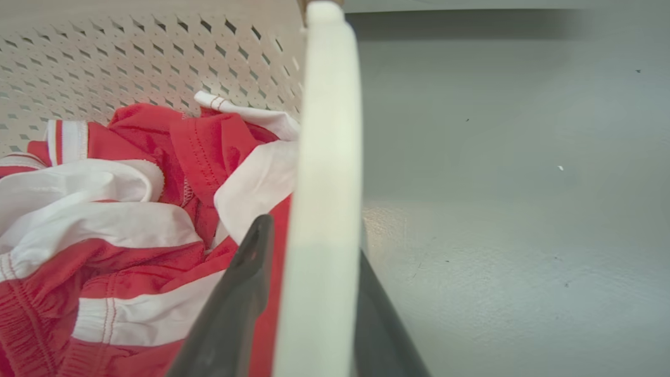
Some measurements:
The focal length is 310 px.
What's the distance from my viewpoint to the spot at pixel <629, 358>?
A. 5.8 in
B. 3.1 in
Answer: A. 5.8 in
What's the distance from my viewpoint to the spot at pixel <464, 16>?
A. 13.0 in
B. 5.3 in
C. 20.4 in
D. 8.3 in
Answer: D. 8.3 in
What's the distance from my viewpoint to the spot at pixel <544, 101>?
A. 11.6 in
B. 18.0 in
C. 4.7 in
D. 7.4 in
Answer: D. 7.4 in
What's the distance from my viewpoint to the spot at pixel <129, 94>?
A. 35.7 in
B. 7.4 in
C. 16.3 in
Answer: B. 7.4 in
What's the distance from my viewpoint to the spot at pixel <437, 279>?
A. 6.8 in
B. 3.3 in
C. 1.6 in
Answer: A. 6.8 in
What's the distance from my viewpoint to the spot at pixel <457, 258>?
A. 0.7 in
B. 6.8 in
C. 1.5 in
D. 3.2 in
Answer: B. 6.8 in
